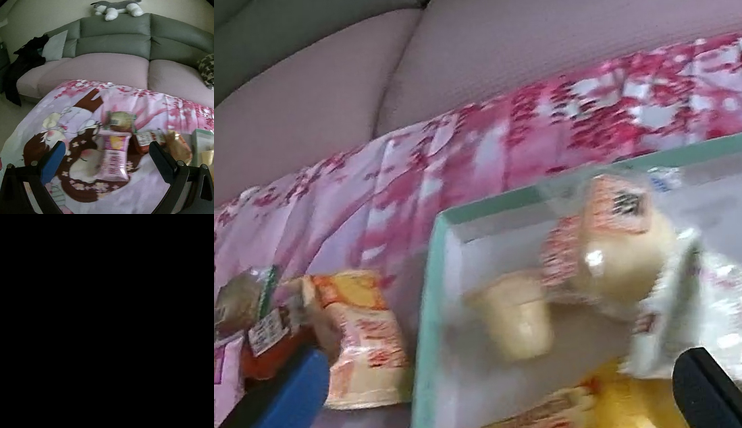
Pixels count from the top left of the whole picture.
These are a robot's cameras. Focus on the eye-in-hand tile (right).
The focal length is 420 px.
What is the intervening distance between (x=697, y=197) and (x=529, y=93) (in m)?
0.188

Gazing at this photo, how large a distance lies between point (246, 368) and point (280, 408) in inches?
8.51

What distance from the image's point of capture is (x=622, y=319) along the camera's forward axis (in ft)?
0.632

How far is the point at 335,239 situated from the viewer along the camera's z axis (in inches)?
12.88

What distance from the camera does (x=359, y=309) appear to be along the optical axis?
22.6 cm

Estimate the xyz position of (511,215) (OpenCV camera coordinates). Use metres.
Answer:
(0.020, 0.001, 0.252)

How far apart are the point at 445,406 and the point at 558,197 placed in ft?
0.416

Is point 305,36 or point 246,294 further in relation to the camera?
point 305,36

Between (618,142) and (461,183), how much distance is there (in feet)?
0.384

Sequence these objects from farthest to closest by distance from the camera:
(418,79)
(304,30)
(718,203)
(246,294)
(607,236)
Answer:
(304,30), (418,79), (246,294), (718,203), (607,236)

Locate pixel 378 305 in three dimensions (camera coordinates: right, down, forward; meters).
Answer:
(-0.060, 0.055, 0.241)

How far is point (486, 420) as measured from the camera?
0.613 feet

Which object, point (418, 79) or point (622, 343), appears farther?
point (418, 79)

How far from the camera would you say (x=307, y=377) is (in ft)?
0.307

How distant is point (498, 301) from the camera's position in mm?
188

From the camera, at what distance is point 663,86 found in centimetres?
29.5

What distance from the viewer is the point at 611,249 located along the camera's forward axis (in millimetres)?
170
